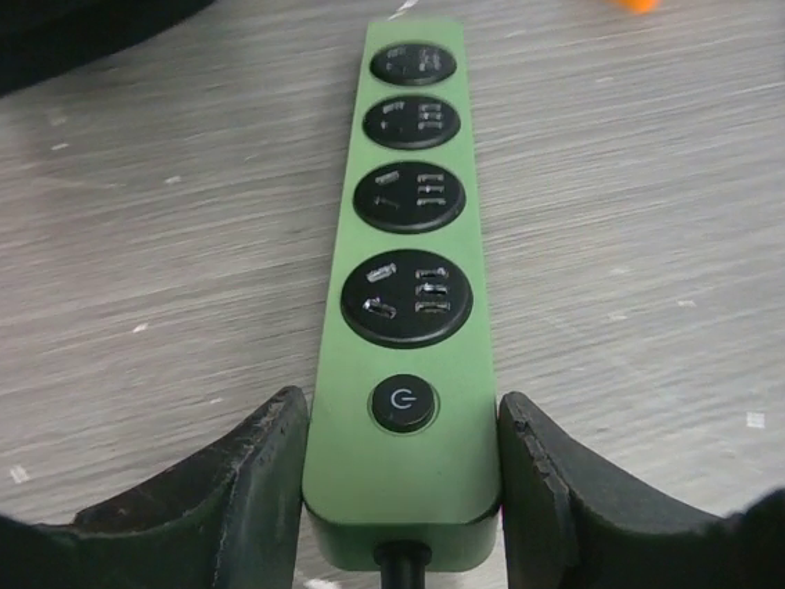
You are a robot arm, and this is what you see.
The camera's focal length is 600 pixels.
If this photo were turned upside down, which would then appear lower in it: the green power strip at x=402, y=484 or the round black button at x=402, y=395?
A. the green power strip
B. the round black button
B.
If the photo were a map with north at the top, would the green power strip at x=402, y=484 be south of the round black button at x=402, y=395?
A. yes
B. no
A.
